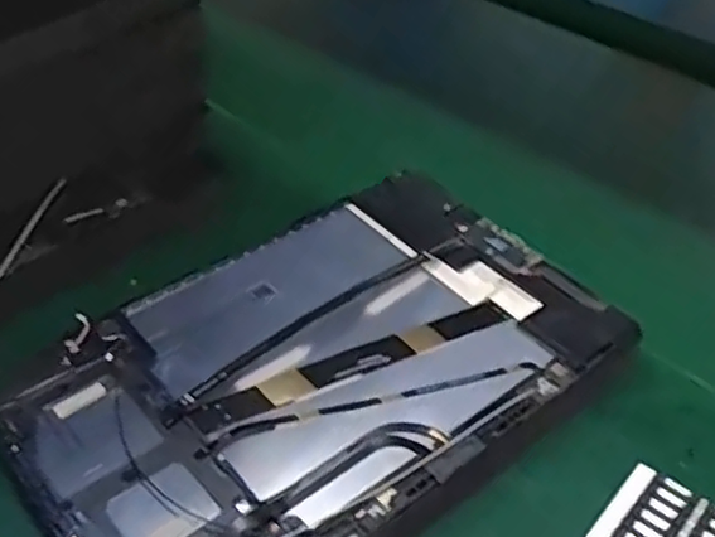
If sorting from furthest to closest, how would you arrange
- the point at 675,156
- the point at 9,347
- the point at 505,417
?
1. the point at 675,156
2. the point at 9,347
3. the point at 505,417

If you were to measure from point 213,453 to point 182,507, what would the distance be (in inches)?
0.96

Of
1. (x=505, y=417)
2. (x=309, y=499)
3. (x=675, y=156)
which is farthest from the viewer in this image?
(x=675, y=156)

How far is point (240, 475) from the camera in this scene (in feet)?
0.962

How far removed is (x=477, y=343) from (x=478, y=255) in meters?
0.057

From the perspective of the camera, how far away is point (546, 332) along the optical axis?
0.357m

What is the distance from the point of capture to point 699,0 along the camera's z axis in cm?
141.2

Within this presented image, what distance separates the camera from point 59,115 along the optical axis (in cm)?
35.8

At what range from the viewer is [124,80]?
381 mm

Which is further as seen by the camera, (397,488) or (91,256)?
(91,256)

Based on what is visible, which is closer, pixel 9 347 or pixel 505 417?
pixel 505 417

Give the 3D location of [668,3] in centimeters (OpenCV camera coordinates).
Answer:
(52.6, -44.9, 141.7)

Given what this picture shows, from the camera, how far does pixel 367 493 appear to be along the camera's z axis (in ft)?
0.950

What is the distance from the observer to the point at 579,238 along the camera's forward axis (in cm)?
144.9

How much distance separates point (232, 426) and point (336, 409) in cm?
4.1

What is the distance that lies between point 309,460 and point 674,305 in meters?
1.232

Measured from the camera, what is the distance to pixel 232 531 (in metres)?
0.273

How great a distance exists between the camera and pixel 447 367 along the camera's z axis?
33.8 cm

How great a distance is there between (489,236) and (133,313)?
0.567 ft

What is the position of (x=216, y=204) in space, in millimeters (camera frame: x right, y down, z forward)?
(-77, -34, 442)

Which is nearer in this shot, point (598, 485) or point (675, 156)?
point (598, 485)

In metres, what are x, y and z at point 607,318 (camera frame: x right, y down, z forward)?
(0.108, 0.022, 0.360)

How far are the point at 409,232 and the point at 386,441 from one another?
0.448ft
